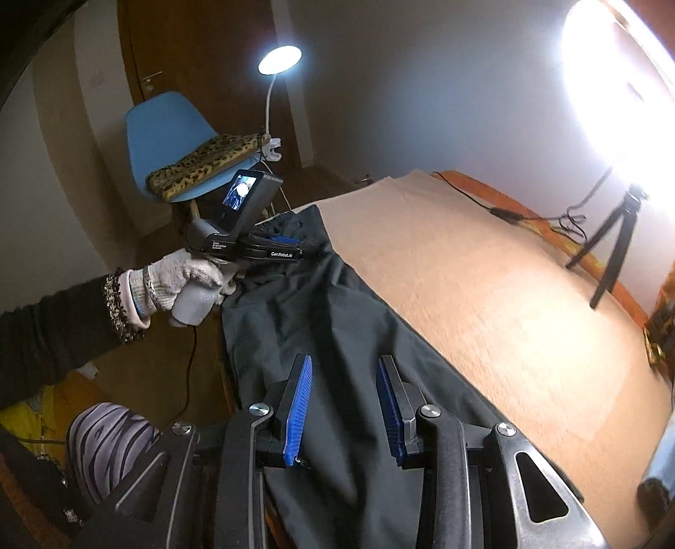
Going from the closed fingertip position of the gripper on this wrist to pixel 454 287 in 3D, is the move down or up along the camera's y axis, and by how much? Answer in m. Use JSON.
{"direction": "up", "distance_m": 0.040}

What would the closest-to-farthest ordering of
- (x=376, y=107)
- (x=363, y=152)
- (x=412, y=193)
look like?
1. (x=412, y=193)
2. (x=376, y=107)
3. (x=363, y=152)

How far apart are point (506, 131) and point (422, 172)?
0.240 meters

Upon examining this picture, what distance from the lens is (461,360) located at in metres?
0.241

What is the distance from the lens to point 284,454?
0.062 meters

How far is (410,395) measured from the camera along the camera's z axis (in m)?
0.085

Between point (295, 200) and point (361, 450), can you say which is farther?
point (295, 200)

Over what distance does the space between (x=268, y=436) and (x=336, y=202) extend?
464mm

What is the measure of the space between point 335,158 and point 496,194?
1007 mm

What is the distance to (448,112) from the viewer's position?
51.8 centimetres

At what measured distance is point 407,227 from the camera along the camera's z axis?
401 millimetres

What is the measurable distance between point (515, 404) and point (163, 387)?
0.998 m

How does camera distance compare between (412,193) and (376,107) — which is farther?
(376,107)

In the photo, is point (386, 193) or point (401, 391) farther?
point (386, 193)

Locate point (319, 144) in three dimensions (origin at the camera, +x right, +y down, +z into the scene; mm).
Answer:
(-112, -857, 1348)

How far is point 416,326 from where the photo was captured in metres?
0.276

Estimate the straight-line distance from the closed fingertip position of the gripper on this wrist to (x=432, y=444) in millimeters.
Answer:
72

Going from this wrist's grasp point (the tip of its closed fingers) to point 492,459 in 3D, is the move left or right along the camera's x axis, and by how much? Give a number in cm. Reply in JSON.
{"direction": "right", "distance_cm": 4.3}

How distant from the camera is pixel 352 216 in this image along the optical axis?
436 mm

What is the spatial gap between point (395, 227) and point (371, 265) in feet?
0.328

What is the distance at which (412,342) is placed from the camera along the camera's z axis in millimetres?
246

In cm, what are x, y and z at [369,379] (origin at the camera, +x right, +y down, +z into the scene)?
(2.8, 8.0, 22.4)

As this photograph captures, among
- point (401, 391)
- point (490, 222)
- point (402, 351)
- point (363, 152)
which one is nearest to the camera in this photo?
point (401, 391)

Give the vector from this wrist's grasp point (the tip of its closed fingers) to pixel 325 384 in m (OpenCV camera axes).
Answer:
(-0.014, 0.051, 0.100)

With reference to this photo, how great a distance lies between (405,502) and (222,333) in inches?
10.42

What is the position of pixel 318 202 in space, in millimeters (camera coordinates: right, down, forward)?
(-39, -170, 483)

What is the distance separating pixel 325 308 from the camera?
28.3cm
